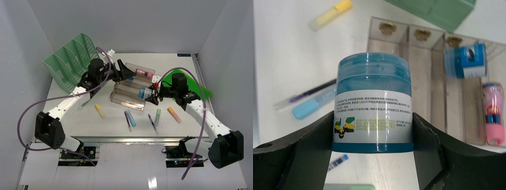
What's the camera depth reading for the blue jar at (x=373, y=108)?
The blue jar at (x=373, y=108) lies at roughly 10.9 centimeters from the camera.

How much further from the lens than pixel (x=499, y=108) is pixel (x=468, y=32)?
The depth gap between pixel (x=499, y=108) and the farther pixel (x=468, y=32) is 11.0 centimeters.

What's the distance from my viewpoint to pixel (x=302, y=119)?
The camera sees pixel (x=302, y=119) at a depth of 31.8 centimeters.

How far into the scene is pixel (x=391, y=11), counting from the camera?
Looking through the camera, pixel (x=391, y=11) is about 43.2 centimeters away.

Which one's nearer, pixel (x=295, y=120) or pixel (x=364, y=130)?
Of pixel (x=295, y=120) and pixel (x=364, y=130), the lower depth value goes to pixel (x=364, y=130).

